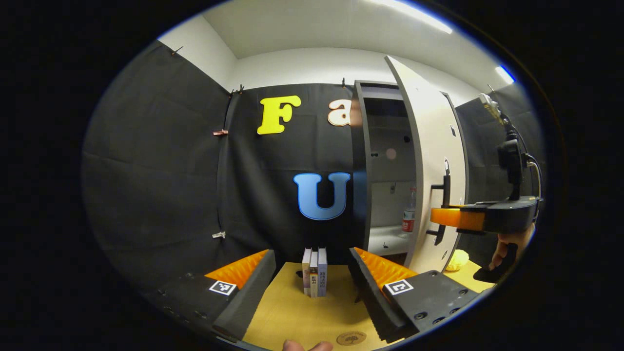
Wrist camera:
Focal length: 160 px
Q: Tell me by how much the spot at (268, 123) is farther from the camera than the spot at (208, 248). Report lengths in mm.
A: 240 millimetres.
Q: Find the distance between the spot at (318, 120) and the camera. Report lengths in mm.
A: 906 millimetres.
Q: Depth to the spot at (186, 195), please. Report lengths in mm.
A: 598 millimetres.
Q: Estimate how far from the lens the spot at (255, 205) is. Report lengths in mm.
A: 898 millimetres.
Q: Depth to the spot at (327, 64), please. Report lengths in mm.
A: 933 millimetres.
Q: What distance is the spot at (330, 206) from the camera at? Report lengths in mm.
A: 874 millimetres.
